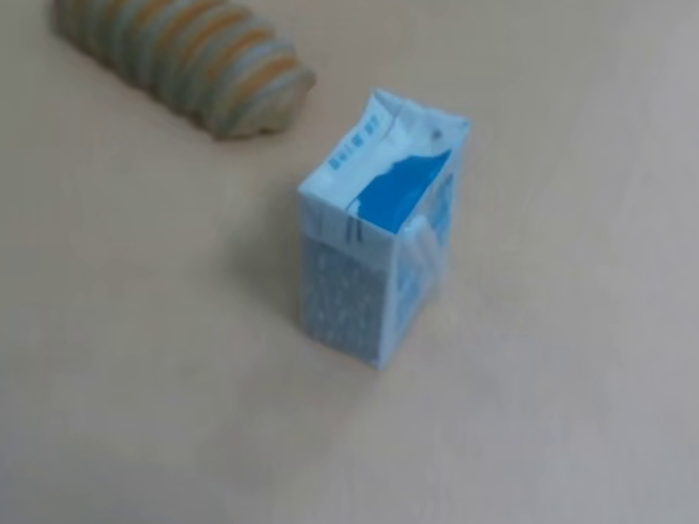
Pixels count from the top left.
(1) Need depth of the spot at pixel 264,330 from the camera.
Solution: 40.9 cm
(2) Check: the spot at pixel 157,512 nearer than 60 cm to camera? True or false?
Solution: true
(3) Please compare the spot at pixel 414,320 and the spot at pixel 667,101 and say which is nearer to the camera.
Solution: the spot at pixel 414,320
